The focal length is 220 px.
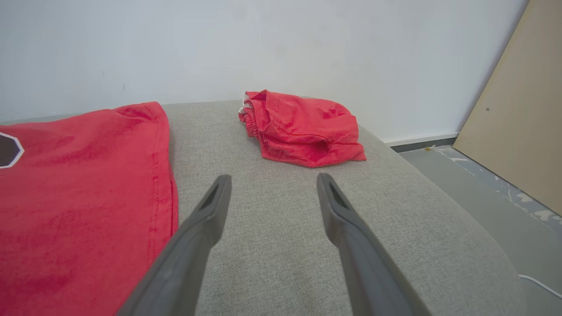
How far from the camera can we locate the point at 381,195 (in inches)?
9.65

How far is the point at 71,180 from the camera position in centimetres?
21.4

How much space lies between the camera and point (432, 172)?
80.9 centimetres

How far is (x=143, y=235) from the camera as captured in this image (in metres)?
0.182

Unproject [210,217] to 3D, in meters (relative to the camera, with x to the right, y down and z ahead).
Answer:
(-0.028, 0.017, 0.085)

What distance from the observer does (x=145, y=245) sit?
17.6cm

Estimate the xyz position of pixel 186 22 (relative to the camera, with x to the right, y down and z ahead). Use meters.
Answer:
(-0.218, -0.353, 0.487)

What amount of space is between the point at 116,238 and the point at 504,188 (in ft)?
3.615

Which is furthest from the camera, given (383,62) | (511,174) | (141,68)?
(511,174)

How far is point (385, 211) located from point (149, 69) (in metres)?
0.602

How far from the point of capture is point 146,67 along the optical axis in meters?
0.517

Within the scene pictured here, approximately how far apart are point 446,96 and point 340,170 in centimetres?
81.0

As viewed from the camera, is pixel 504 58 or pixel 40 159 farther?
pixel 504 58

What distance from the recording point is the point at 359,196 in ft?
0.786

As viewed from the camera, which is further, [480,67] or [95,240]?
[480,67]

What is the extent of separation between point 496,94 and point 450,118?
162mm

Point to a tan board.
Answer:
[523,123]

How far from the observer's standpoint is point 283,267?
17.3cm
